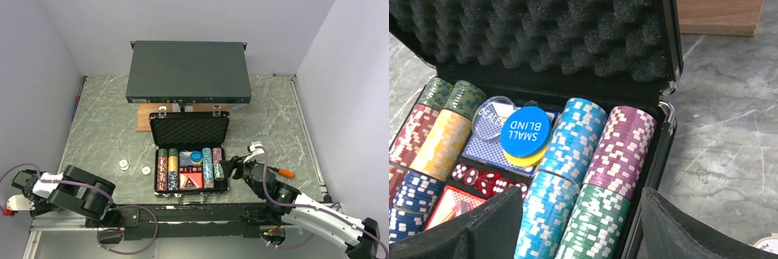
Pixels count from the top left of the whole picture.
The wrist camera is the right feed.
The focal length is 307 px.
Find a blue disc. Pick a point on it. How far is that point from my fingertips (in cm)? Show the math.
Where the fingertips would meet: pixel (580, 194), depth ≈ 14.9 cm
Blue disc: pixel (526, 133), depth ≈ 27.4 cm
Forward = object depth - fingertip depth = 27.4 - 14.9 = 12.5 cm
Right of the fingertips ≈ -5.3 cm
Down from the fingertips ≈ -3.9 cm
Straight-line distance = √(forward² + right² + down²) = √(12.5² + (-5.3)² + (-3.9)²) = 14.1 cm
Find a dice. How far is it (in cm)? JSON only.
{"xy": [482, 177], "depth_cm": 28.9}
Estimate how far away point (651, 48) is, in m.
0.215
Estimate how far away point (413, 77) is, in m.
0.443
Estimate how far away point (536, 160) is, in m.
0.266
